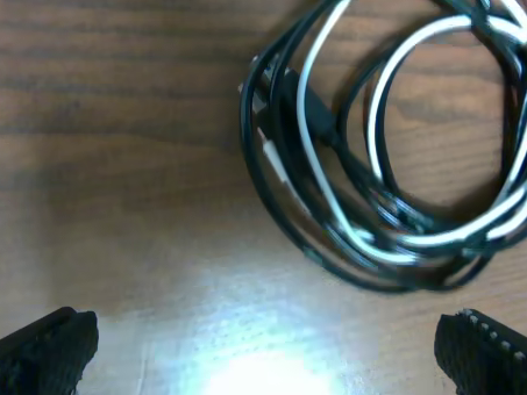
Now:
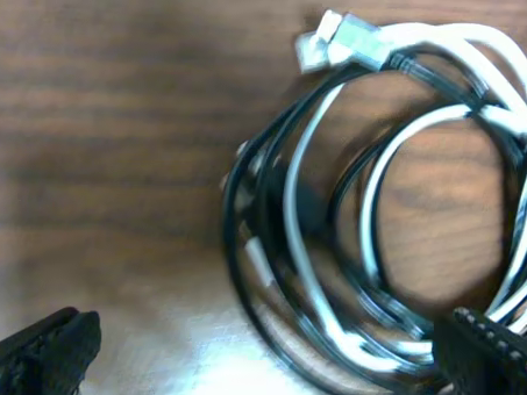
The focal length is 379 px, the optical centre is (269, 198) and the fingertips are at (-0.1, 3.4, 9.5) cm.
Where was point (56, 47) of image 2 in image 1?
out of view
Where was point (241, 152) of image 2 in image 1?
[255, 61]
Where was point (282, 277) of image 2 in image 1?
[296, 181]
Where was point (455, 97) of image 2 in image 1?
[460, 6]
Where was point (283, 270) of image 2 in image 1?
[296, 174]
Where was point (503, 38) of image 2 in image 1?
out of view
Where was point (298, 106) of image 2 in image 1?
[305, 17]
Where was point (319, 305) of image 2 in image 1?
[331, 205]
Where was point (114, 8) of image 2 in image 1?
out of view
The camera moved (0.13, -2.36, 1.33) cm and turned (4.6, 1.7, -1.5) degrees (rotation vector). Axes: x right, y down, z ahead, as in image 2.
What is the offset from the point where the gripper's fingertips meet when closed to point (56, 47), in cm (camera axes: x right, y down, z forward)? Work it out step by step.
Same point in image 1: out of view, so can't triangulate
Depth ≈ 12.9 cm
Right of the camera = (x − centre x) × depth ÷ focal length = (56 − 269) × 12.9 ÷ 379 = -7.2 cm
Down from the camera = (y − centre y) × depth ÷ focal length = (47 − 198) × 12.9 ÷ 379 = -5.1 cm
From the fingertips = (right, down, depth) − fingertips = (-7.2, -5.1, 12.9) − (-0.1, 3.4, 9.5) = (-7.1, -8.5, 3.4) cm
Would the fingertips close on that exact spot? no
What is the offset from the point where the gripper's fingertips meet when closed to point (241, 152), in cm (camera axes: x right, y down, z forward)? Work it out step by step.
Same point in image 1: (255, 61)
Lens distortion: small
Corrected for the turn = (255, 61) rotated by (-4.6, -1.7, 1.5) degrees = (247, 94)
Disparity in y = 94 − 152 = -58 px
Pixels from centre = 94 − 198 = -104 px
Depth = (focal length × move down − pixels from centre × move ahead) ÷ disparity = (379 × (-2.36) − (-104) × 1.33) ÷ (-58) = (-894.44 − (-138.32)) ÷ (-58) = -756.12 ÷ (-58) = 13.0 cm
Right of the camera = (x − centre x) × depth ÷ focal length = (241 − 269) × 13.0 ÷ 379 = -1.0 cm
Down from the camera = (y − centre y) × depth ÷ focal length = (152 − 198) × 13.0 ÷ 379 = -1.6 cm
From the fingertips = (right, down, depth) − fingertips = (-1.0, -1.6, 13.0) − (-0.1, 3.4, 9.5) = (-0.9, -5.0, 3.5) cm
Would the fingertips close on that exact spot? no
